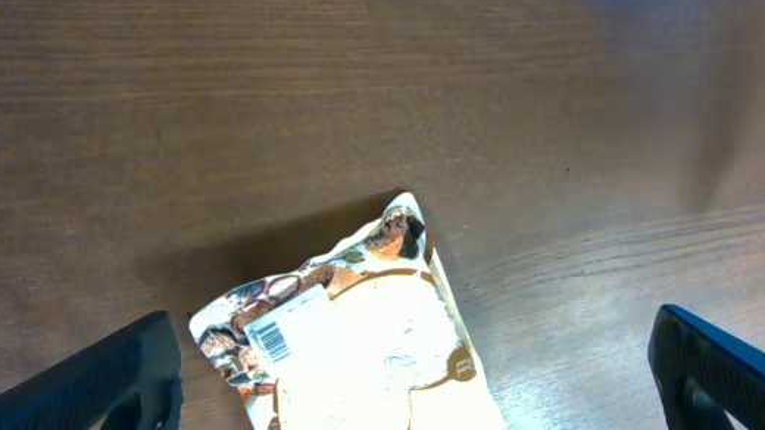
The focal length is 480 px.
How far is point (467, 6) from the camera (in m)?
0.341
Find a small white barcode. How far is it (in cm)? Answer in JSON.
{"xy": [271, 339], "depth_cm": 27.2}
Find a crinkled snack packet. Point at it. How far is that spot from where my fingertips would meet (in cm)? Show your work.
Where the fingertips would meet: at (414, 334), depth ≈ 9.5 cm
Crinkled snack packet: at (336, 342), depth ≈ 28.9 cm
Ahead = object depth − fingertip depth = 28.9 − 9.5 = 19.4 cm
Right of the fingertips ≈ -4.9 cm
Down from the fingertips ≈ 7.3 cm
Total distance = √(ahead² + right² + down²) = √(19.4² + (-4.9)² + 7.3²) = 21.3 cm
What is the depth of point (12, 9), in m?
0.249
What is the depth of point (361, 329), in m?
0.295
